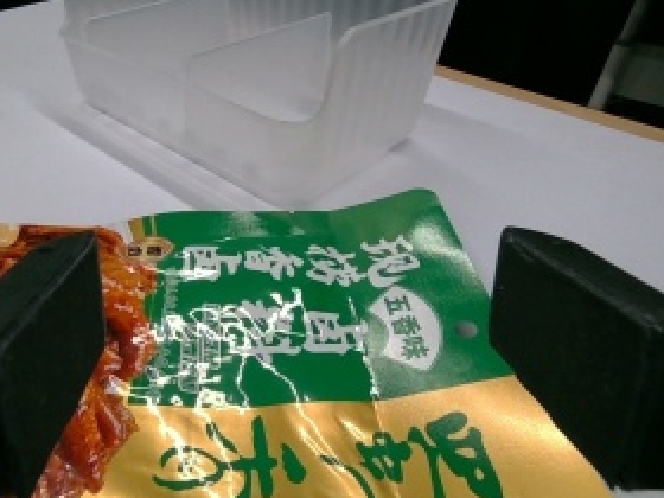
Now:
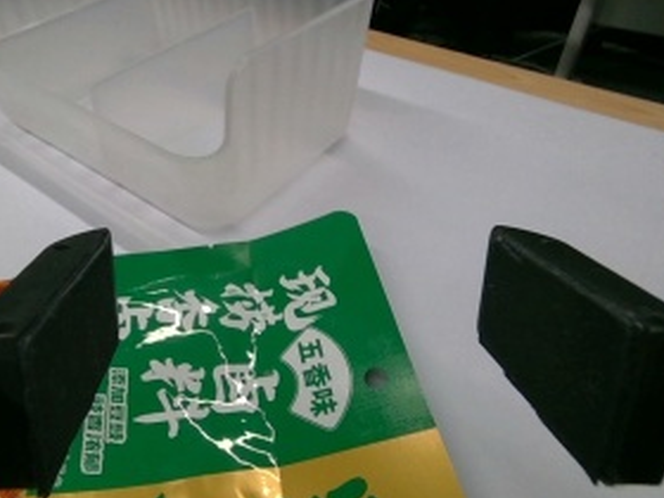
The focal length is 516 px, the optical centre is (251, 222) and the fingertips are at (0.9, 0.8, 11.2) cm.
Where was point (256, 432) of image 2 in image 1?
[348, 370]
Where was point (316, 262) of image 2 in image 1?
[397, 231]
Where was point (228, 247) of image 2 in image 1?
[309, 214]
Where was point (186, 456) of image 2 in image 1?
[280, 385]
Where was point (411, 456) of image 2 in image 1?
[508, 396]
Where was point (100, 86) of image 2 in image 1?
[195, 59]
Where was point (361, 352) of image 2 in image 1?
[449, 307]
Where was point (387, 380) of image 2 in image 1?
[477, 332]
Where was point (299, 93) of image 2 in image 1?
[385, 81]
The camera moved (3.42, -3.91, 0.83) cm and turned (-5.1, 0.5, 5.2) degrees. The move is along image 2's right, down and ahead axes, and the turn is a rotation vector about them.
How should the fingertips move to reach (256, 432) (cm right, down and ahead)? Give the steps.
Same point in image 1: (348, 370)
Lens distortion: small
With the camera's turn undone = (348, 370) rotated by (5.1, -0.5, -5.2) degrees = (352, 312)
Parallax in y = 312 − 432 = -120 px
Pixels from centre = 312 − 222 = 90 px
Depth = (focal length × move down − pixels from centre × move ahead) ÷ parallax = (516 × (-3.91) − 90 × 0.83) ÷ (-120) = (-2017.56 − 74.7) ÷ (-120) = -2092.26 ÷ (-120) = 17.4 cm
Right of the camera = (x − centre x) × depth ÷ focal length = (256 − 251) × 17.4 ÷ 516 = 0.2 cm
Down from the camera = (y − centre y) × depth ÷ focal length = (432 − 222) × 17.4 ÷ 516 = 7.1 cm
From the fingertips = (right, down, depth) − fingertips = (0.2, 7.1, 17.4) − (0.9, 0.8, 11.2) = (-0.7, 6.3, 6.2) cm
Between the fingers? no
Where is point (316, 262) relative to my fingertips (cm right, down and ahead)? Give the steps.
Same point in image 1: (397, 231)
Lens distortion: small
With the camera's turn undone = (397, 231) rotated by (5.1, -0.5, -5.2) degrees = (391, 172)
Parallax in y = 172 − 262 = -90 px
Pixels from centre = 172 − 222 = -50 px
Depth = (focal length × move down − pixels from centre × move ahead) ÷ parallax = (516 × (-3.91) − (-50) × 0.83) ÷ (-90) = (-2017.56 − (-41.5)) ÷ (-90) = -1976.06 ÷ (-90) = 22.0 cm
Right of the camera = (x − centre x) × depth ÷ focal length = (316 − 251) × 22.0 ÷ 516 = 2.8 cm
Down from the camera = (y − centre y) × depth ÷ focal length = (262 − 222) × 22.0 ÷ 516 = 1.7 cm
From the fingertips = (right, down, depth) − fingertips = (2.8, 1.7, 22.0) − (0.9, 0.8, 11.2) = (1.9, 0.9, 10.8) cm
Between the fingers? no
